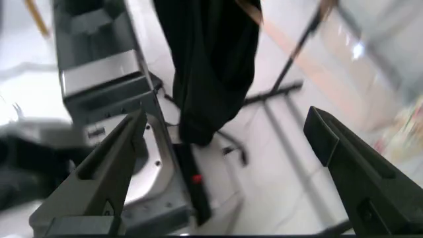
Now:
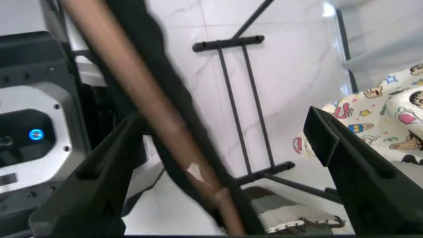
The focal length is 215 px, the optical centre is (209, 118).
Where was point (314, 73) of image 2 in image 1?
[367, 103]
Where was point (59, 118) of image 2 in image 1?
[150, 136]
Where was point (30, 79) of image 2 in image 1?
[126, 112]
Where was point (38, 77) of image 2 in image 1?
[132, 109]
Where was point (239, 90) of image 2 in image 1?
[292, 133]
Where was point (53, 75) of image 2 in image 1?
[143, 106]
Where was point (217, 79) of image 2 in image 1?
[267, 127]
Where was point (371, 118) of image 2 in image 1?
out of view
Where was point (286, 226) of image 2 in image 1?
out of view
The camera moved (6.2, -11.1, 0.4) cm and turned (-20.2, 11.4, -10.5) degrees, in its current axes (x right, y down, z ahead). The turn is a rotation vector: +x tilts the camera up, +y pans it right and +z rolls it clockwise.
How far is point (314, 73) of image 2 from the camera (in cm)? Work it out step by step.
Match in image 1: (367, 103)
Lens distortion: small
With the camera's turn undone = (367, 103) rotated by (20.2, -11.4, 10.5) degrees = (323, 54)
Disparity in y = 54 - 73 = -19 px
Pixels from centre = 54 - 118 = -64 px
Depth = (focal length * move down - pixels from centre * move ahead) / disparity = (215 * (-11.1) - (-64) * 0.4) / (-19) = (-2386.5 - (-25.6)) / (-19) = -2360.9 / (-19) = 124.3 cm
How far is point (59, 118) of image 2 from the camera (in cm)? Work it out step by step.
Match in image 1: (150, 136)
Lens distortion: small
With the camera's turn undone = (150, 136) rotated by (20.2, -11.4, 10.5) degrees = (101, 40)
Disparity in y = 40 - 118 = -78 px
Pixels from centre = 40 - 118 = -78 px
Depth = (focal length * move down - pixels from centre * move ahead) / disparity = (215 * (-11.1) - (-78) * 0.4) / (-78) = (-2386.5 - (-31.2)) / (-78) = -2355.3 / (-78) = 30.2 cm
